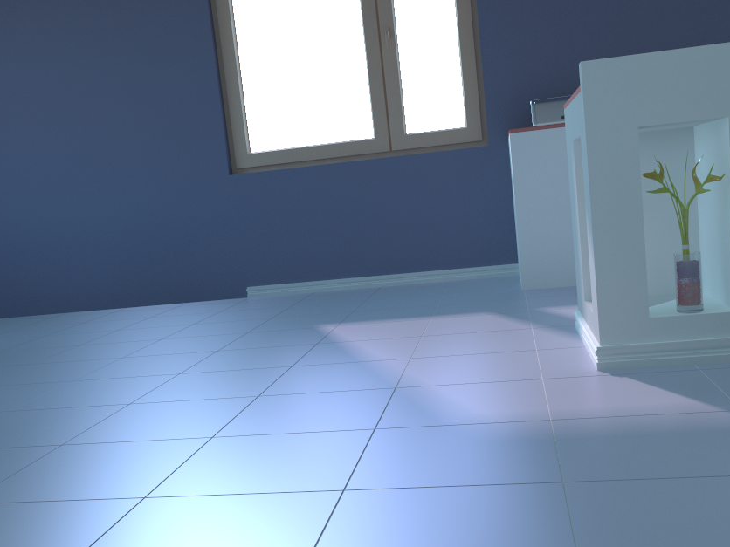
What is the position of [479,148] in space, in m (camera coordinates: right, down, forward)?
(0.62, -0.67, 4.19)

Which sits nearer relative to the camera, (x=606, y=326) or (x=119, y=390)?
(x=606, y=326)

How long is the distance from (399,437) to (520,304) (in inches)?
66.5

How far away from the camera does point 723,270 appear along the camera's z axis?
207 centimetres

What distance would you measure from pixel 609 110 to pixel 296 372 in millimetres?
1184

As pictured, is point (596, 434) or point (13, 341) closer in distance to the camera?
point (596, 434)

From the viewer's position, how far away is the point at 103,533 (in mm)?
1317

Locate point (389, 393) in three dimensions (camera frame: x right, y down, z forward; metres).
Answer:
(0.07, 0.32, 2.03)

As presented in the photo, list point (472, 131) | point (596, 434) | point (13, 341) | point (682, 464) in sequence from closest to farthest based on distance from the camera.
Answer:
point (682, 464)
point (596, 434)
point (13, 341)
point (472, 131)

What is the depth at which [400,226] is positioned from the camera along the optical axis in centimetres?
432

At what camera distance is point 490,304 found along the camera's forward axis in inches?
131

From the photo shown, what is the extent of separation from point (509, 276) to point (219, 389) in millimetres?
2283

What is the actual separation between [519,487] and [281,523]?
1.35ft

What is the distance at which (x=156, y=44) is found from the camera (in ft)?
14.5

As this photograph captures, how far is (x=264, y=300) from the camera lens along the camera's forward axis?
431 centimetres

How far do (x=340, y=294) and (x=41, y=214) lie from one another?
1925 mm

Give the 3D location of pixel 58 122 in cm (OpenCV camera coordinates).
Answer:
(-180, -89, 459)

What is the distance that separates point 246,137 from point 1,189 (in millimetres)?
1562

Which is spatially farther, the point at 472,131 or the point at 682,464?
the point at 472,131

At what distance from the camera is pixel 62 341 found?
3.58 m

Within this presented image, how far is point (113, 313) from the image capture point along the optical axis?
444 cm

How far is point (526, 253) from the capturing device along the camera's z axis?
3.62 m

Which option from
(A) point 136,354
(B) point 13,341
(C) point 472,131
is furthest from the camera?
(C) point 472,131
